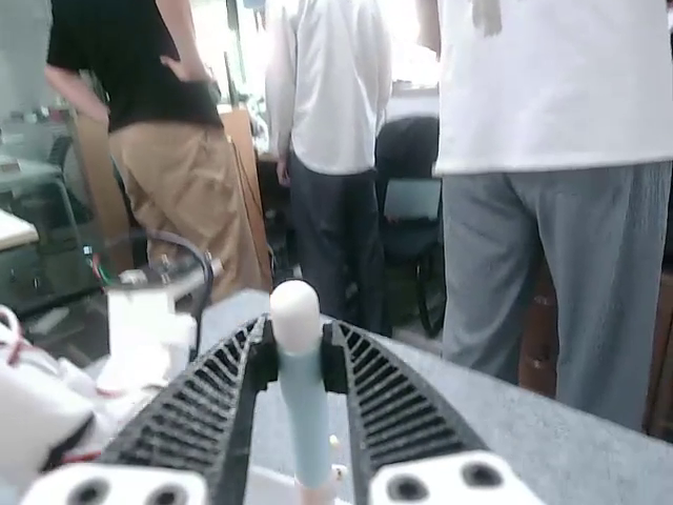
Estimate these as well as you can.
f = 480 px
Q: Pixel x=187, y=178 farther than pixel x=504, y=243 by in cm? Number only.
A: 44.3
Q: Work out how far pixel x=670, y=407 is from the camera's viewpoint. Answer in cm. Number only.
A: 116.2
Q: In this picture, how far from the camera is pixel x=213, y=178 in cm? Number only.
A: 121.4
